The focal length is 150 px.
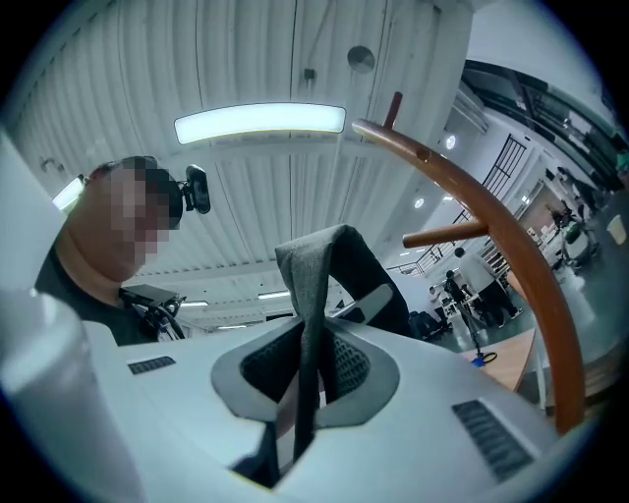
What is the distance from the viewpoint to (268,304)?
12.571 feet

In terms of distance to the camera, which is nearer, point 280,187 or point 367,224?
point 280,187

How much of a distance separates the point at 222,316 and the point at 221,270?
2537 mm

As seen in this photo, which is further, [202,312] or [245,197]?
[202,312]

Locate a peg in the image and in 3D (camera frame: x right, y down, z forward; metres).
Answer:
(442, 236), at (0.141, -0.013, 0.131)

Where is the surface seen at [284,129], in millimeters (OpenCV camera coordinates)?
(-201, -835, 871)

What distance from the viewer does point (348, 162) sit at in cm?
149.5

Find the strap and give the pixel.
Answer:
(314, 296)

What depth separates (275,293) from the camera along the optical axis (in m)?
3.020

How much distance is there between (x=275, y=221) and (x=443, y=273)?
6514 millimetres

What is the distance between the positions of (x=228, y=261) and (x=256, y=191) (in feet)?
4.736

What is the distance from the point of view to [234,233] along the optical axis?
1901 millimetres

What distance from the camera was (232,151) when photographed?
107.7 centimetres

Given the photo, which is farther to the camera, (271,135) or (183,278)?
(183,278)

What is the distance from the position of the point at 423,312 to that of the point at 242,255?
4927mm

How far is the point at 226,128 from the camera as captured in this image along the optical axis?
0.765m

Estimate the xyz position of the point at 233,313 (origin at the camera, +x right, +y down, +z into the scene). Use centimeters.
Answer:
(-233.2, 192.8, 384.2)

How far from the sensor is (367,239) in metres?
2.590

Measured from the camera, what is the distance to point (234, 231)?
6.161 feet
